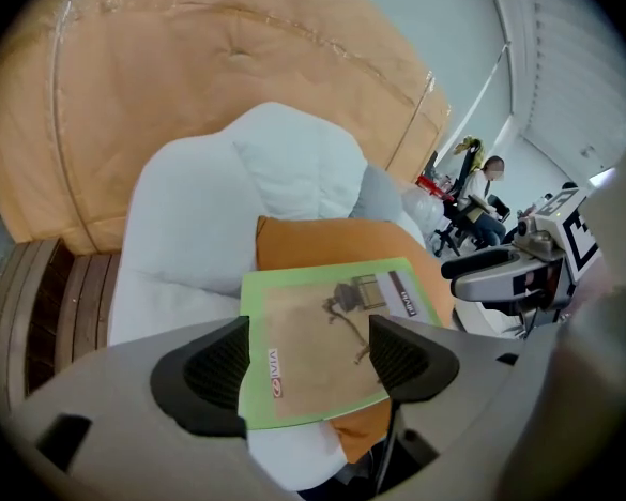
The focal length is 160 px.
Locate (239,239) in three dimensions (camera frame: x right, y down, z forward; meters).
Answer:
(-0.108, -0.016, 0.224)

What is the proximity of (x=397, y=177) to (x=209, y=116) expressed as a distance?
92.8cm

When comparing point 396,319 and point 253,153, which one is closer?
point 396,319

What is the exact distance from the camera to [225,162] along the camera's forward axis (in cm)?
21.2

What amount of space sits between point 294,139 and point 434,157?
58.70 inches

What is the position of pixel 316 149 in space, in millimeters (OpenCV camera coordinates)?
(9, -254, 362)

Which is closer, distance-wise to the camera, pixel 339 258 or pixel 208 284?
pixel 208 284

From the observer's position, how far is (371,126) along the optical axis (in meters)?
0.51

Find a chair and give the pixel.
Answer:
(471,160)

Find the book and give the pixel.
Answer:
(329, 335)

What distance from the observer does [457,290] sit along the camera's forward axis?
5.29 inches

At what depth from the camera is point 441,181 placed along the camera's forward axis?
145.4 cm

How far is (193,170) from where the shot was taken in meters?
0.17

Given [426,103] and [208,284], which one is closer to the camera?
[208,284]

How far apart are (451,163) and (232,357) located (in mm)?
2252

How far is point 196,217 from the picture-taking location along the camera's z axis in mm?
172

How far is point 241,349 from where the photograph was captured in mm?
75

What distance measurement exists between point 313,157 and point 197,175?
0.906ft

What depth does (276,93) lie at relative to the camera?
31.2 cm
